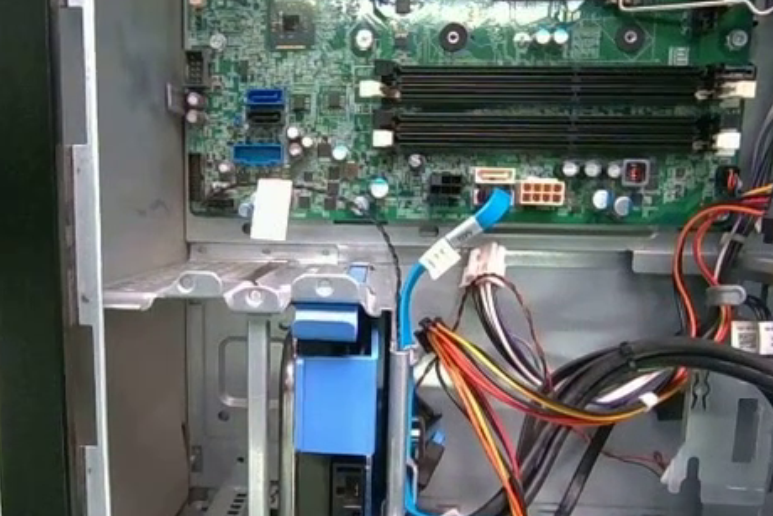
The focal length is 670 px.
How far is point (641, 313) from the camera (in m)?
0.310
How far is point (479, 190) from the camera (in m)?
0.290
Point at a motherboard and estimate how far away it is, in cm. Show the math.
Position in the image: (405, 54)
Opposite edges: (187, 57), (748, 57)
Apparent size = 748 - 187 = 561 px
True size ~ 24.1 cm
Depth = focal length * true size / apparent size = 670 * 24.1 / 561 = 28.8 cm
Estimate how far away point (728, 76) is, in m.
0.270
